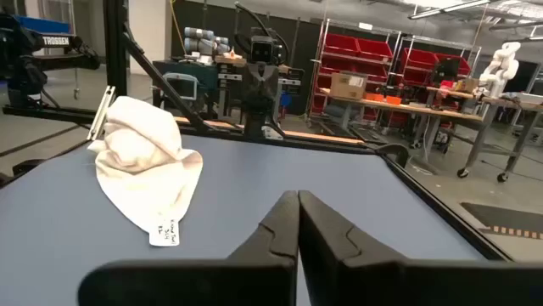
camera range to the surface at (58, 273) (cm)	28
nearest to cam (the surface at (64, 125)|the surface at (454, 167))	surface at (64, 125)
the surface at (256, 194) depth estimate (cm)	49
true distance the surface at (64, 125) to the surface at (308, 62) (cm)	457
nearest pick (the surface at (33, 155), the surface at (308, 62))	surface at (33, 155)
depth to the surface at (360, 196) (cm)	54
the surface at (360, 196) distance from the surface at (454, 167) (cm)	382
